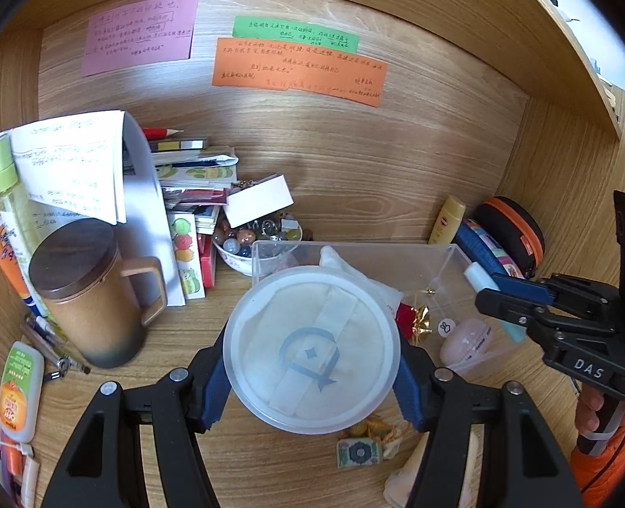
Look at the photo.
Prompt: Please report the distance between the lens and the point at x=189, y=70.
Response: 21.2 cm.

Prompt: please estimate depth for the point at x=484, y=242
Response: 35.9 cm.

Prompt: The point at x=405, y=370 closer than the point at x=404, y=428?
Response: Yes.

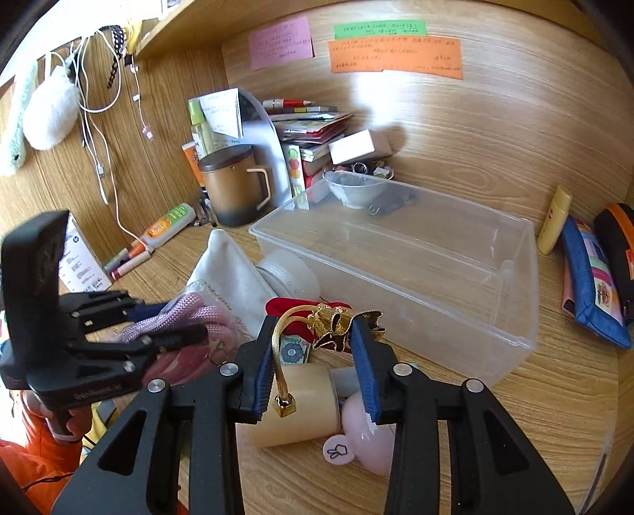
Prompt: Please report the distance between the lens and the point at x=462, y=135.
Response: 27.1 cm.

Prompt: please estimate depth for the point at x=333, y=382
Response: 13.9 cm.

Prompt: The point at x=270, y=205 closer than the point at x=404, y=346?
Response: No.

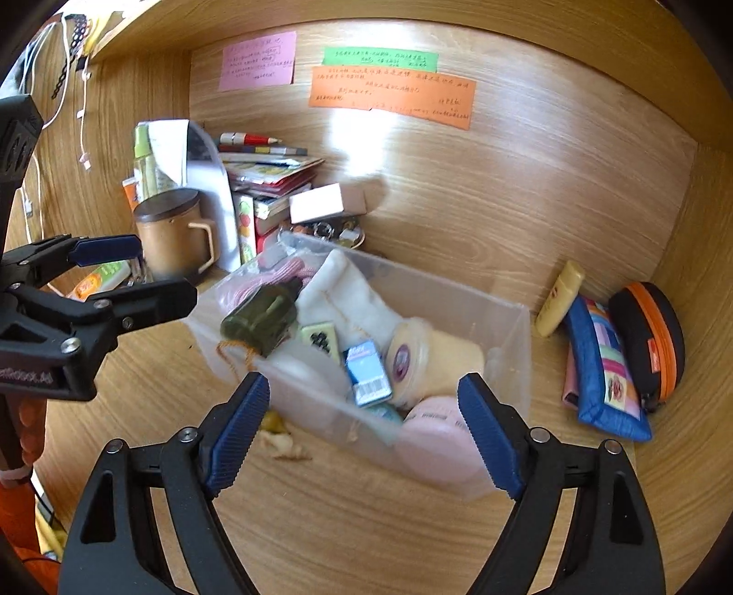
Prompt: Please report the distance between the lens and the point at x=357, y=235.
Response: 33.9 cm.

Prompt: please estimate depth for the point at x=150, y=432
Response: 17.4 cm.

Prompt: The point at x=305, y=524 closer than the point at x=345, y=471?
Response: Yes.

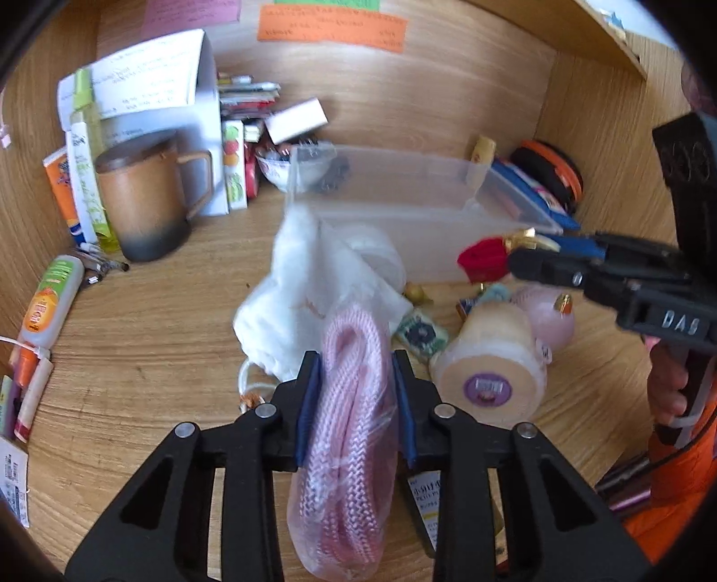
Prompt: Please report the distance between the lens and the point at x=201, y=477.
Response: 5.4 cm.

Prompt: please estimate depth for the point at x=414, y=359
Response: 18.8 cm.

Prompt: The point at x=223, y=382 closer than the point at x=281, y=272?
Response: No.

